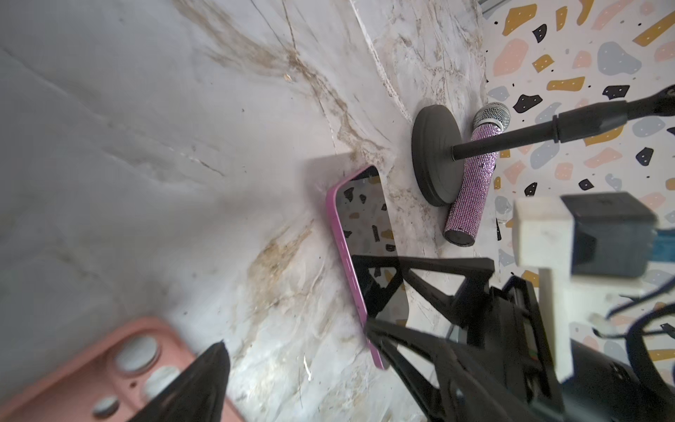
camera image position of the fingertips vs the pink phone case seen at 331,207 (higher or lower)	lower
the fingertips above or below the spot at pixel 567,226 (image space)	below
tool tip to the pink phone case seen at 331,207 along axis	9.8 centimeters
